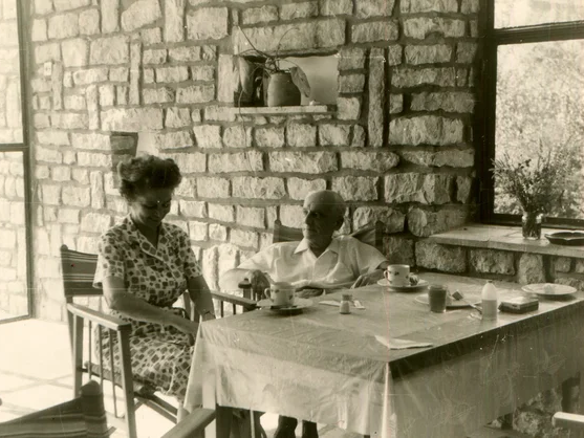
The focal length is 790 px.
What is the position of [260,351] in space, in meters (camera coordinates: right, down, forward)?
(-0.10, 0.41, 2.42)

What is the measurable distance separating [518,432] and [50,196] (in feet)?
12.4

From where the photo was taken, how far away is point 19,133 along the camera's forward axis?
19.4 feet

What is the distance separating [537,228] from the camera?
11.8 feet

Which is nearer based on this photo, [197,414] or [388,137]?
[197,414]

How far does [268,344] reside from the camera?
94.2 inches

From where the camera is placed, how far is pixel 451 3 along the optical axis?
375cm

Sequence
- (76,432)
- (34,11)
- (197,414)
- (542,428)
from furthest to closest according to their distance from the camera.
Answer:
(34,11) > (542,428) > (197,414) > (76,432)

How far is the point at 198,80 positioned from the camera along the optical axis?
4.78 m

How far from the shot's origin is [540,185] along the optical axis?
355 centimetres

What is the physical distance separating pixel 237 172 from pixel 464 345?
2496mm

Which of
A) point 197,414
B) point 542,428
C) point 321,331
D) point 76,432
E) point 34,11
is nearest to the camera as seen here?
point 76,432

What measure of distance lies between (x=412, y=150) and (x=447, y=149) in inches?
6.7

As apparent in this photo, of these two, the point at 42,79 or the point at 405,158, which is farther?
the point at 42,79

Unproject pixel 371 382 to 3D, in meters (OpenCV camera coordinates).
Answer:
(0.22, 0.45, 2.17)

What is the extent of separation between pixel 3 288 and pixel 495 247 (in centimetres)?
398

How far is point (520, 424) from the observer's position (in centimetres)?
362

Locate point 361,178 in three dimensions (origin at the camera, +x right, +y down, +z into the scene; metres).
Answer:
(0.36, -0.21, 4.06)

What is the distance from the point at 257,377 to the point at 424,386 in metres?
0.52

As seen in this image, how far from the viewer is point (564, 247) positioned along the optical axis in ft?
11.2

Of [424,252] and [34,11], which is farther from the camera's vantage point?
[34,11]

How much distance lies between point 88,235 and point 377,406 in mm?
3857

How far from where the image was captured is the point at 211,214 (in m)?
4.81
